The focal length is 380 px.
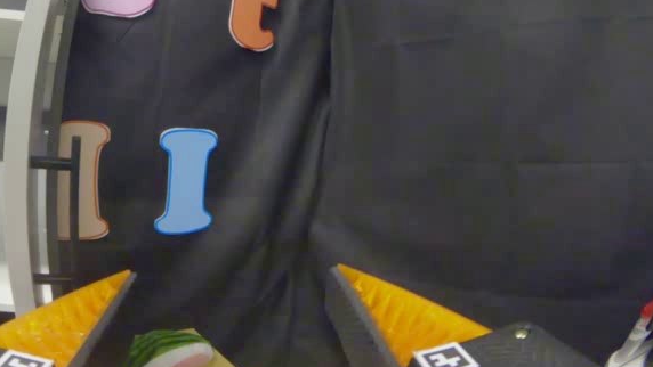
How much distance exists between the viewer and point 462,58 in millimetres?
809

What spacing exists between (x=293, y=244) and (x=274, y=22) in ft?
2.464

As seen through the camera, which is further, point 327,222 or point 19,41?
point 327,222

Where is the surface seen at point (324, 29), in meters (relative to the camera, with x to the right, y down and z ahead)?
(0.015, -0.535, 1.041)

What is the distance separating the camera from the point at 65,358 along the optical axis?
0.076m

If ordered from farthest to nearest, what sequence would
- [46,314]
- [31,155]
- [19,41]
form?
1. [31,155]
2. [19,41]
3. [46,314]

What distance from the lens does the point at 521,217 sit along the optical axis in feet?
2.425

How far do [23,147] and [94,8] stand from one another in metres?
0.701

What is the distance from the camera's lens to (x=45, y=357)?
0.236 ft

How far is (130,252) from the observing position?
79.0 cm

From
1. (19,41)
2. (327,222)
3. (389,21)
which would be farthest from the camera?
(327,222)

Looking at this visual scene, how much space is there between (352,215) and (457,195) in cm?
30.6

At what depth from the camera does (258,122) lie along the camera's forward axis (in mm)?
956

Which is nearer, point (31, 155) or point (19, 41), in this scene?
point (19, 41)

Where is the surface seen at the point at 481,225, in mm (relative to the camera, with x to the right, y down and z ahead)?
(364, 120, 800)

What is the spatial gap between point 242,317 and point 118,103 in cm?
79.4

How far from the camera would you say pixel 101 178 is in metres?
0.704

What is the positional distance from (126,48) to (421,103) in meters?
0.738

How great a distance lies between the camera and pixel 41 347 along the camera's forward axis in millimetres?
76

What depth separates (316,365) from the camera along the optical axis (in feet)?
3.647

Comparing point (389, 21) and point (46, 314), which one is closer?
point (46, 314)

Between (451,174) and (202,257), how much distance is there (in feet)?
2.201

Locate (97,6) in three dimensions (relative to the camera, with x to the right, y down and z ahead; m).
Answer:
(-0.498, -0.447, 0.606)
